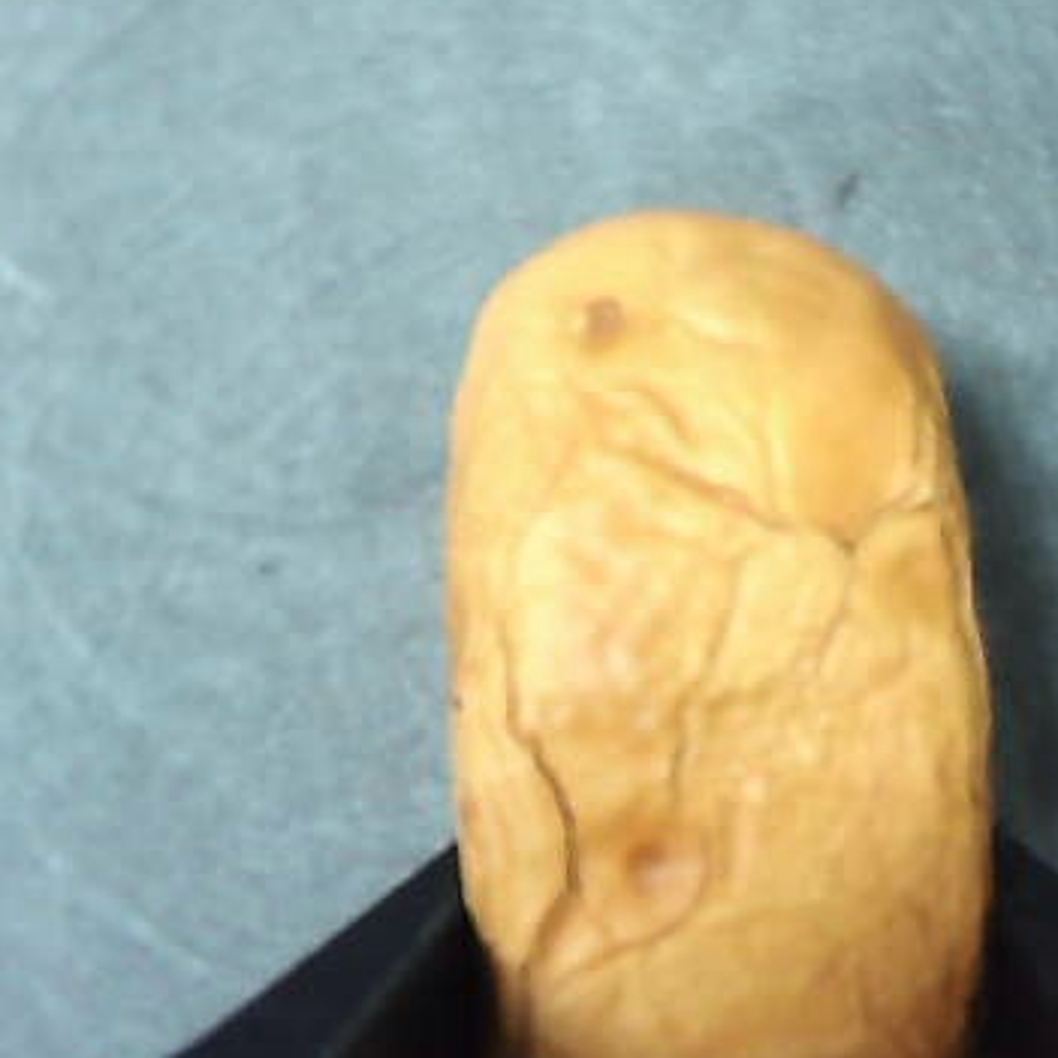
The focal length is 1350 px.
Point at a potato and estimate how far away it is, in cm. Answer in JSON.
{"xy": [715, 712], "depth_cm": 9.9}
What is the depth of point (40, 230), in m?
0.17
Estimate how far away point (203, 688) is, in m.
0.16
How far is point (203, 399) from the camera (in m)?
0.16
